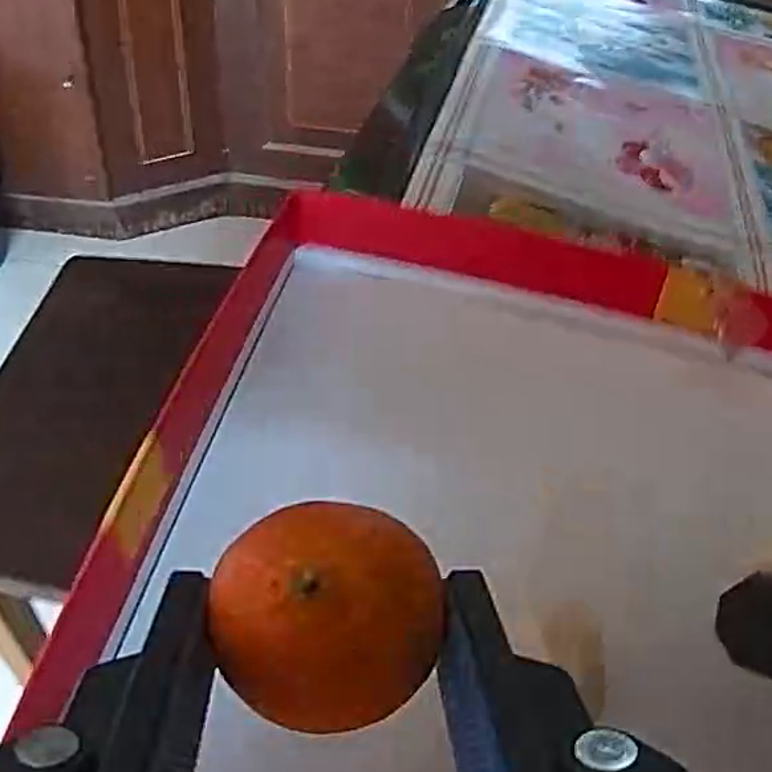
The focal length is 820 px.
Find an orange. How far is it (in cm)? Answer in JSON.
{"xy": [325, 610], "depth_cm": 9.8}
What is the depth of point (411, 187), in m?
0.316
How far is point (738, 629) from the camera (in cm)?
13.3
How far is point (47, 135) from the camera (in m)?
1.439
